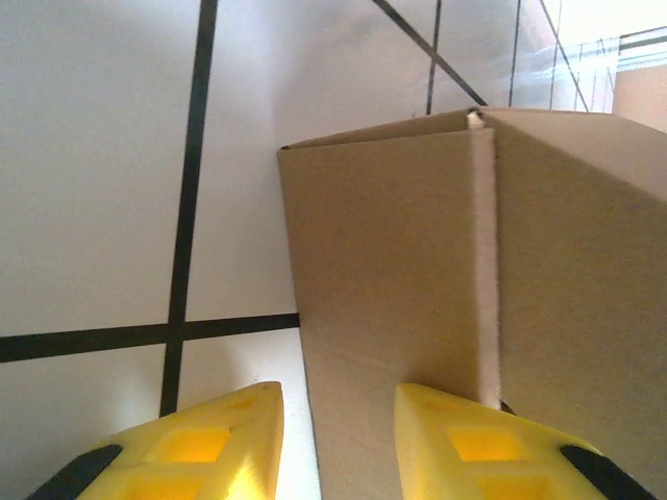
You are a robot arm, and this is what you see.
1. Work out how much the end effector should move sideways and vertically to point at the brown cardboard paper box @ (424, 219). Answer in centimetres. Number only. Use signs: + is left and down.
[-1.7, -4.2]
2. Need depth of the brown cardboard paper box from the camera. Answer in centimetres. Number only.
8.0
